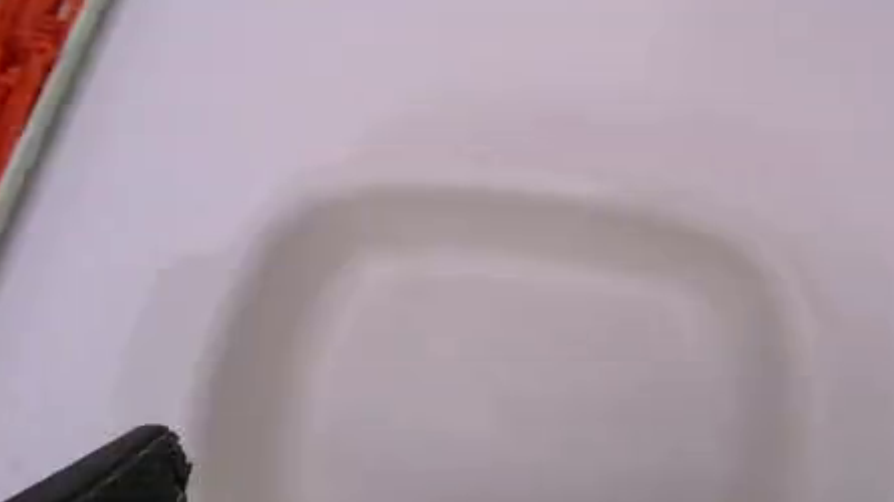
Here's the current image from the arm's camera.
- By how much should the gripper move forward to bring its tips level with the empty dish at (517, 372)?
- 5.8 in
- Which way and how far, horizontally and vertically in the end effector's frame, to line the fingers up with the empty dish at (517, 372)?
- 0.6 in to the left, 4.3 in down
